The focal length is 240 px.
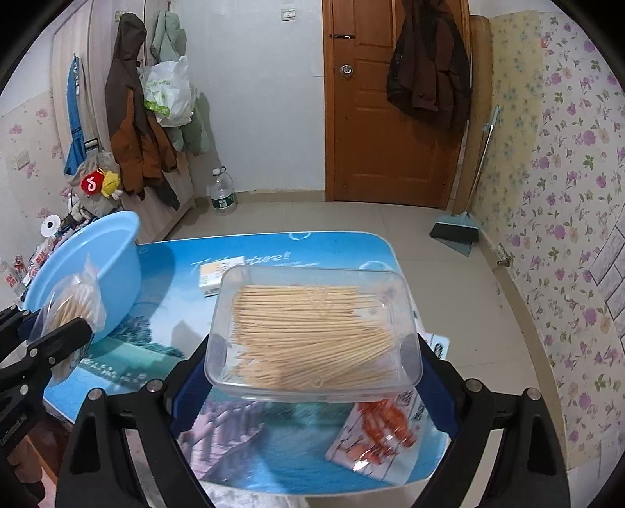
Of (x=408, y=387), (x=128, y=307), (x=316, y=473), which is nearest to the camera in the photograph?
(x=408, y=387)

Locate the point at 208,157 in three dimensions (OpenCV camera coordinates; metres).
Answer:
(-0.745, -0.779, 1.444)

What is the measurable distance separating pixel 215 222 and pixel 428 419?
5.260 ft

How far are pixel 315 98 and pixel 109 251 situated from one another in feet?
4.41

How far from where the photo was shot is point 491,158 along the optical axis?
1.00 metres

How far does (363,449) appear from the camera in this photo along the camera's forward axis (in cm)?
14.7

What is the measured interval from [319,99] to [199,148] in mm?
772

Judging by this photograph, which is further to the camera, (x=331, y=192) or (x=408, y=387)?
(x=331, y=192)

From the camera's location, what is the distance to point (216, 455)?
14.7 centimetres

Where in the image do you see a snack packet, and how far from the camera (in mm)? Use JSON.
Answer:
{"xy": [375, 430], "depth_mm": 159}

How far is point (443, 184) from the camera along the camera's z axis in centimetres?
143.6

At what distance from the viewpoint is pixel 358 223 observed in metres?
1.43

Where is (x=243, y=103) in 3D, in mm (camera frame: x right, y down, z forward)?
(-438, -1025, 1185)

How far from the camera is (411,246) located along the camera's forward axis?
125.6 centimetres

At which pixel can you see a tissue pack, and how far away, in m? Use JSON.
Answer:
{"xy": [213, 279], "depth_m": 0.284}

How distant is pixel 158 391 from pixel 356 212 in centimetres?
154.7

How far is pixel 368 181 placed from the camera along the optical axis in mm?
1503

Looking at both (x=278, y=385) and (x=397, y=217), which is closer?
(x=278, y=385)

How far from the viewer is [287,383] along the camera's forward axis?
8.7cm
